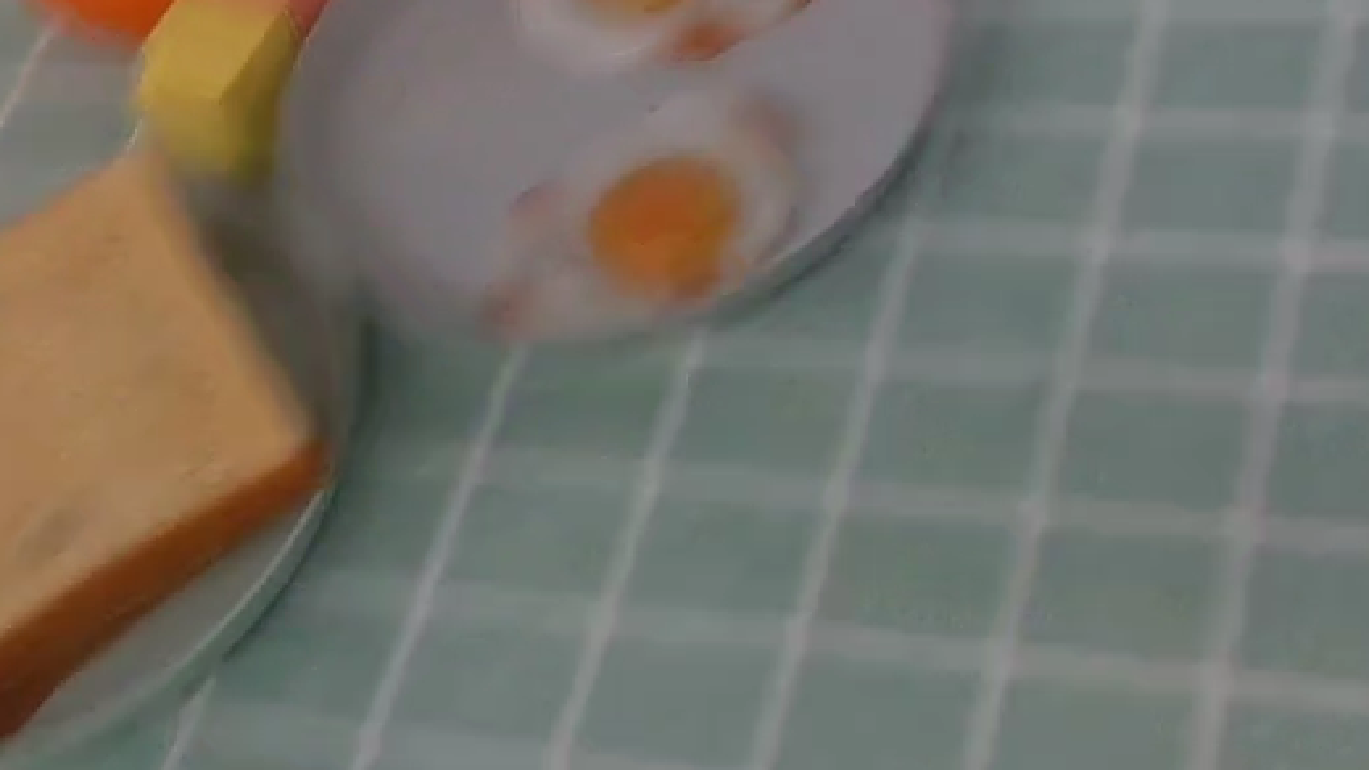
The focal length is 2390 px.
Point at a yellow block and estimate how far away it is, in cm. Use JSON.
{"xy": [220, 54], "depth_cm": 65.6}
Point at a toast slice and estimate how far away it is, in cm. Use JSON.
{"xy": [43, 444], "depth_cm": 59.5}
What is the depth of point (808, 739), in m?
0.54
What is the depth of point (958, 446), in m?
0.57
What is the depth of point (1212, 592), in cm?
53.2
